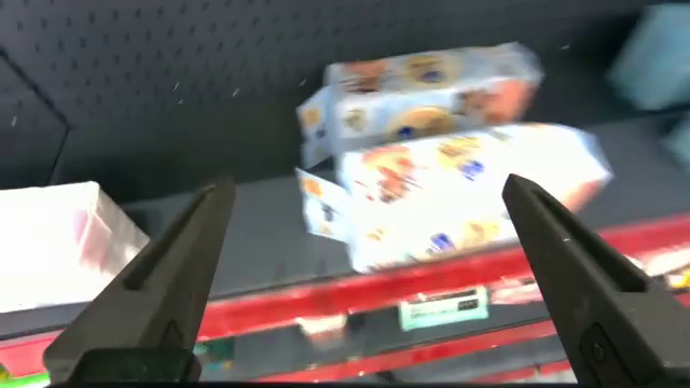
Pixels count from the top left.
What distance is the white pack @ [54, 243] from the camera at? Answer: The distance between the lens and the white pack @ [54, 243] is 10.6 inches.
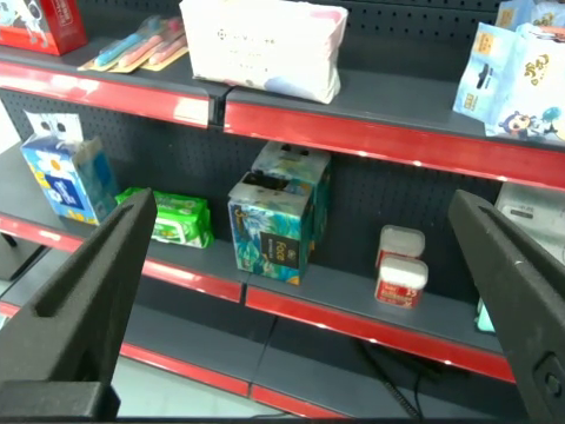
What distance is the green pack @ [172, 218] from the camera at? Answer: The distance between the lens and the green pack @ [172, 218] is 29.6 inches.
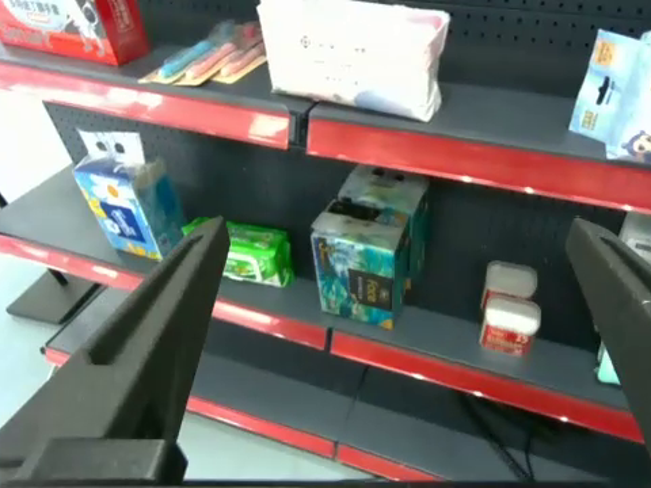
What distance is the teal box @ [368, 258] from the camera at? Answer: The distance between the lens and the teal box @ [368, 258] is 25.5 inches.
